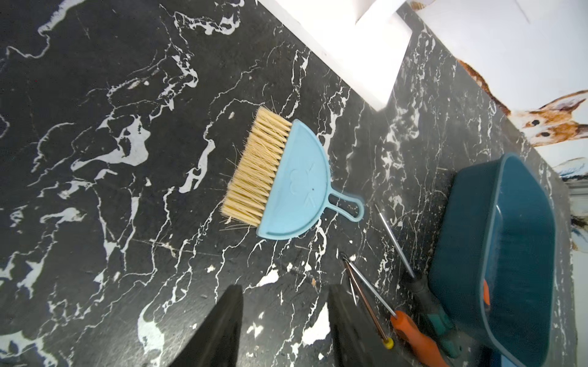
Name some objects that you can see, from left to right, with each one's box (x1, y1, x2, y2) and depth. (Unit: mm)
- light blue brush: [221, 107, 364, 240]; 207 mm
- dark green handle screwdriver: [375, 205, 462, 358]; 243 mm
- orange handle screwdriver: [390, 311, 449, 367]; 235 mm
- teal plastic bin: [429, 154, 555, 367]; 338 mm

